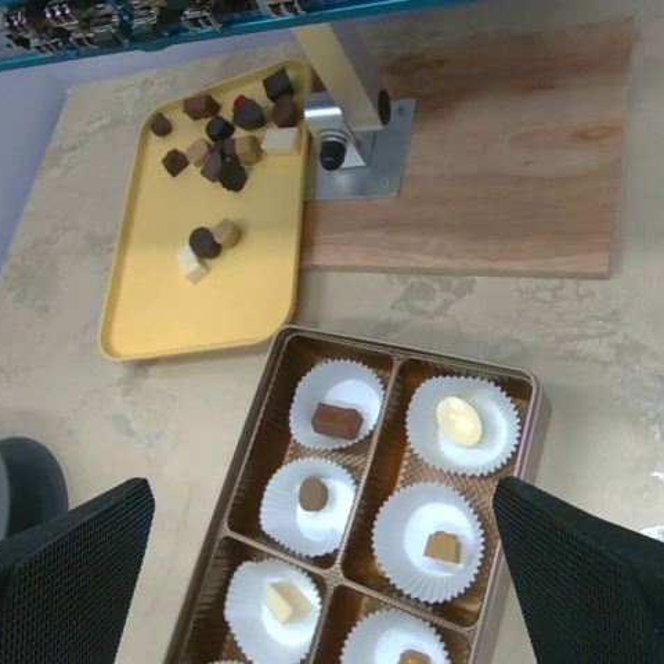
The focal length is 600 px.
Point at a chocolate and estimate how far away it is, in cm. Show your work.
Pixel: (336, 422)
Edges: (313, 416), (360, 427)
Apparent span = sqrt((360 - 313)**2 + (427 - 416)**2) = 48 px
True span ~ 3.8 cm
Depth = focal length * true span / apparent span = 600 * 3.8 / 48 = 47.5 cm
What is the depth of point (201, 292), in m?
0.568
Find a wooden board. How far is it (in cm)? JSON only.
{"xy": [504, 206], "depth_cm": 46.5}
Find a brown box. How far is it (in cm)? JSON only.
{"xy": [385, 466], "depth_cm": 41.9}
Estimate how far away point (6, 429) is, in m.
0.650
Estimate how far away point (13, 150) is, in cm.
79.1
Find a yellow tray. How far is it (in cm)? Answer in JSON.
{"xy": [169, 317], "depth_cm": 57.6}
